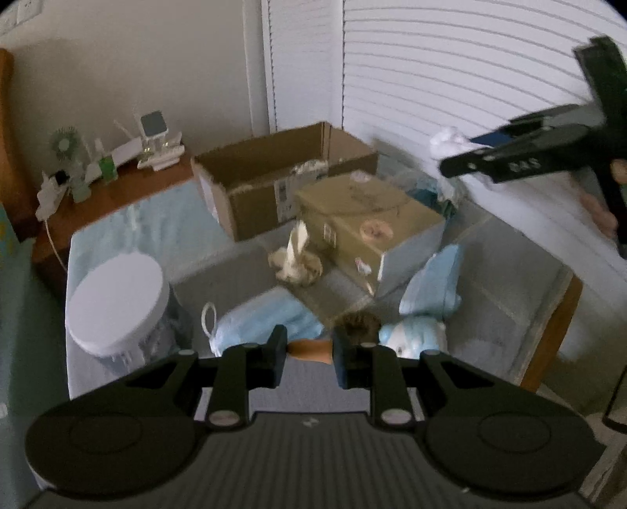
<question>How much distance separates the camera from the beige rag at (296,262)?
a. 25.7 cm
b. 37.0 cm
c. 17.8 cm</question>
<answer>a.</answer>
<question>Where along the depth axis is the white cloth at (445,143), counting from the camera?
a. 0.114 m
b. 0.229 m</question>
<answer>b.</answer>
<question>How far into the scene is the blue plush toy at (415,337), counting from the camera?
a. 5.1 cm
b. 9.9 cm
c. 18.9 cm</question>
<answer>c.</answer>
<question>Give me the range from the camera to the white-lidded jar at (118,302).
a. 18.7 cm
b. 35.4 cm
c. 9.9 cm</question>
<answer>a.</answer>
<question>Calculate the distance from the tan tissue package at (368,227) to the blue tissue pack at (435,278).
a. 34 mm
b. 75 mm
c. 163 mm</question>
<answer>b.</answer>
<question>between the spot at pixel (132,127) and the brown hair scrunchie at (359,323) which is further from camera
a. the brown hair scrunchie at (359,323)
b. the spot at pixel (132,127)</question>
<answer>b.</answer>
